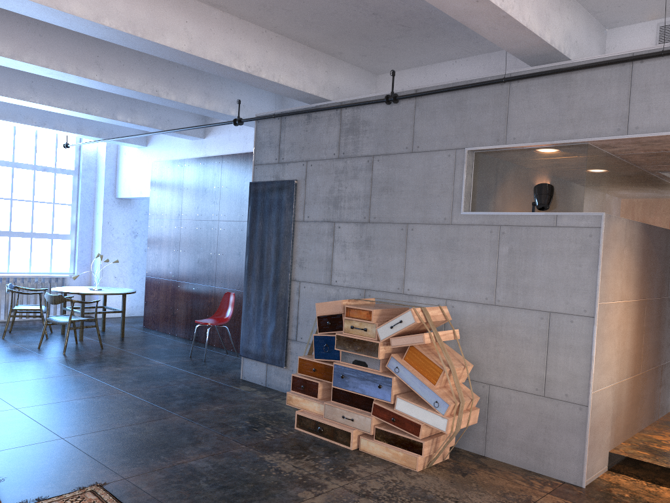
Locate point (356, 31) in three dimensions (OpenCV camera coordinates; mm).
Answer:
(-30, -2380, 5939)

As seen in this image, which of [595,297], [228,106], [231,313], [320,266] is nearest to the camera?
[595,297]

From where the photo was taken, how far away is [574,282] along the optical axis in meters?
4.60

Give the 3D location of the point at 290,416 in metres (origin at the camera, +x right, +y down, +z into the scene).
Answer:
(-0.71, 1.55, 5.93)

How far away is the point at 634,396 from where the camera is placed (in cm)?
537

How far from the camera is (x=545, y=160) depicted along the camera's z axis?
16.0 ft

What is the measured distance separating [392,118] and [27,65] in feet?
12.7

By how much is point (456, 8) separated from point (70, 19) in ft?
10.1

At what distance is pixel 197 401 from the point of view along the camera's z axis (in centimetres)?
628

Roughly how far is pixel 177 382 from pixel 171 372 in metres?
0.54

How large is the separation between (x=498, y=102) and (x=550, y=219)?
1.16m

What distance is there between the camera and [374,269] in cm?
597

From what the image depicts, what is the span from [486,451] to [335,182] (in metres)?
3.17

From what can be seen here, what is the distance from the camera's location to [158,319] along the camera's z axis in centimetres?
1073

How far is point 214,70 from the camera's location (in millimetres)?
5871

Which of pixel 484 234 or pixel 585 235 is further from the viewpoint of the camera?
pixel 484 234

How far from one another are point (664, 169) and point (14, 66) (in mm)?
6818

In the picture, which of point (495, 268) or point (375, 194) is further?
point (375, 194)

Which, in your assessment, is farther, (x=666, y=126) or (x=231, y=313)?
(x=231, y=313)

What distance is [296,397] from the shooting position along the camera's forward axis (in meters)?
5.64

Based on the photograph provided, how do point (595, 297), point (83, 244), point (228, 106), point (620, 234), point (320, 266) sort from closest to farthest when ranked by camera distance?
point (595, 297), point (620, 234), point (320, 266), point (228, 106), point (83, 244)

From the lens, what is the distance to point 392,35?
236 inches

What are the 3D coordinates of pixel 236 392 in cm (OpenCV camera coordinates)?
(-143, 149, 673)
